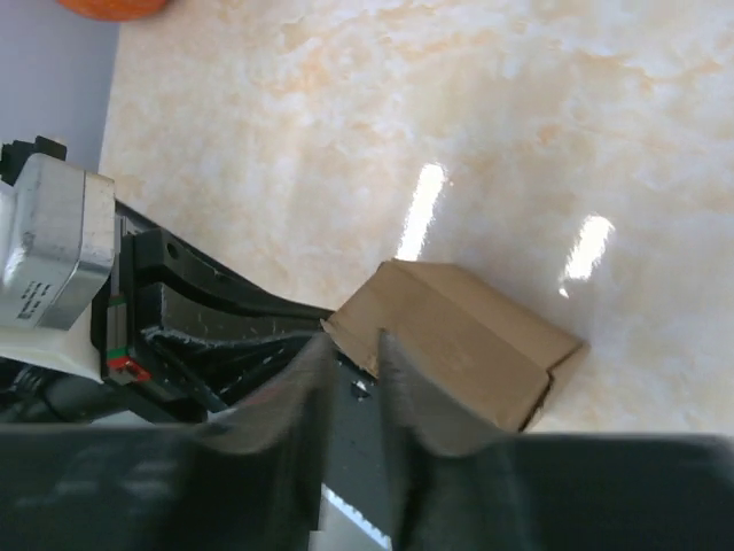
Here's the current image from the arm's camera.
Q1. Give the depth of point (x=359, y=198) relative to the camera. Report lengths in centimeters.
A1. 38.8

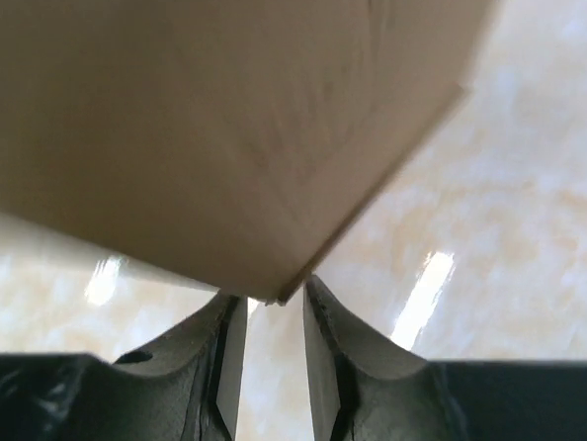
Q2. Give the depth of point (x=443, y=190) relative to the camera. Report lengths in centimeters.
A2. 21.2

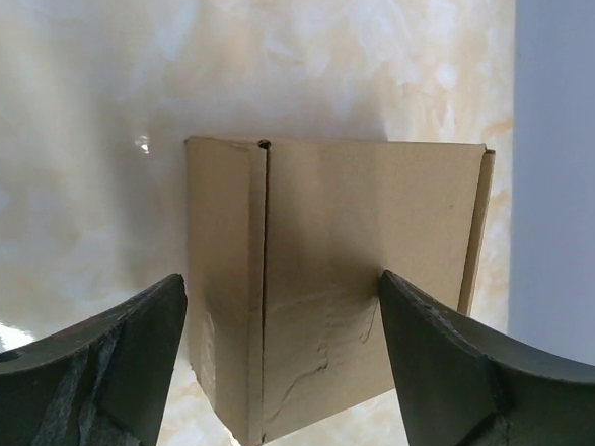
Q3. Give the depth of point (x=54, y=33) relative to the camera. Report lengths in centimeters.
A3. 12.6

